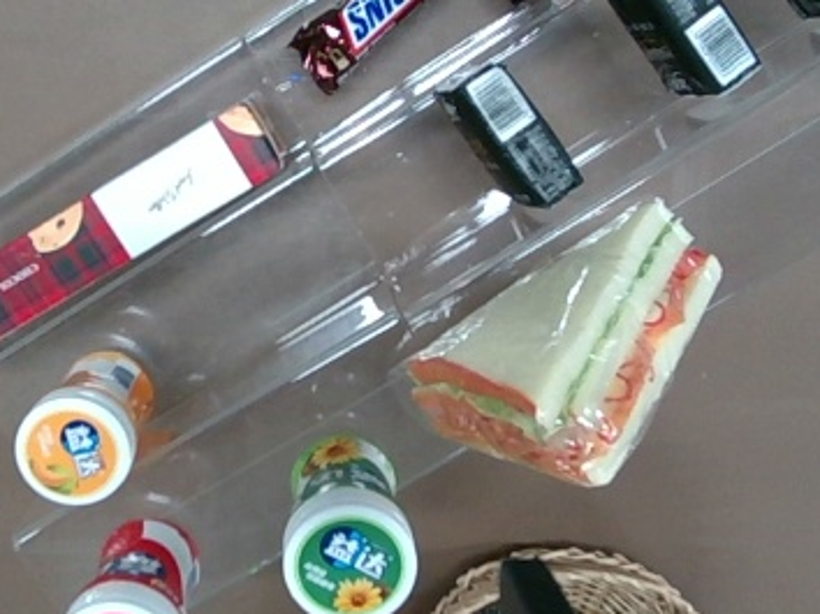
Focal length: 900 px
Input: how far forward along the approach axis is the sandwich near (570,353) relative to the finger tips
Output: 7.2 in
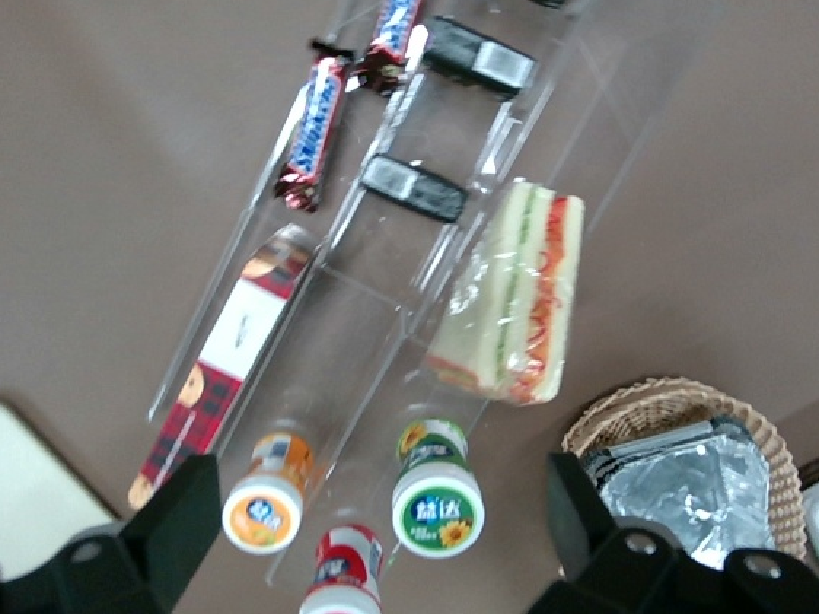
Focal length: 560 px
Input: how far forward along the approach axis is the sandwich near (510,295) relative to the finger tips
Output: 6.5 in
